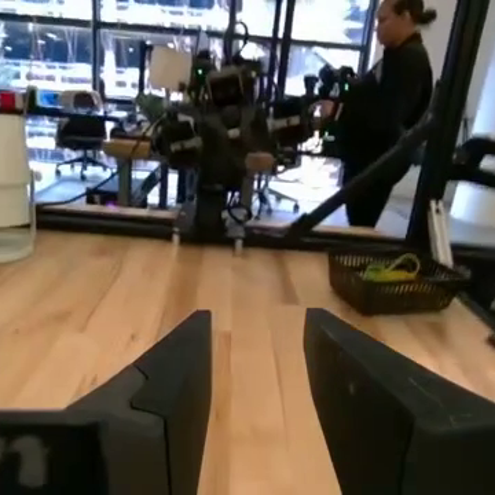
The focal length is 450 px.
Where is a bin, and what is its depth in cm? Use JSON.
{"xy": [396, 283], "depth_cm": 54.7}
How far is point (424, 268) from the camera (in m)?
0.638
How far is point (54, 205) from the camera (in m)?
0.857
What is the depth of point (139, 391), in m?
0.067
